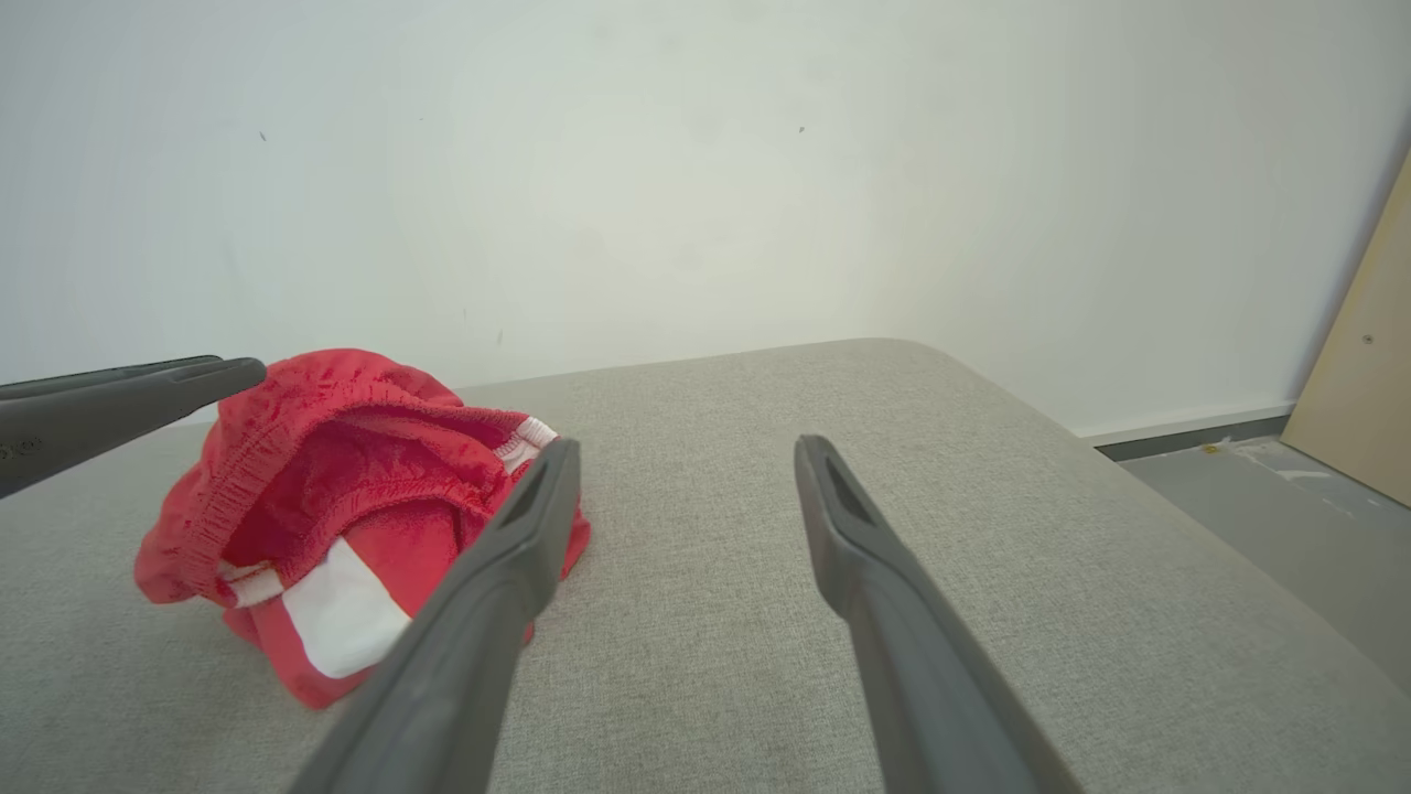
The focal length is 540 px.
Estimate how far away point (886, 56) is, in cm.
59.0
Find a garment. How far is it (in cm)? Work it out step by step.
Location: (355, 475)
Opposite edges: (228, 625), (423, 373)
Size in pixels = sqrt((423 - 228)^2 + (625 - 373)^2) = 319 px
Actual size ≈ 14.4 cm
Depth = focal length * actual size / size in pixels = 540 * 14.4 / 319 = 24.4 cm
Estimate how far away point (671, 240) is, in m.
0.652
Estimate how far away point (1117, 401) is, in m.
0.852
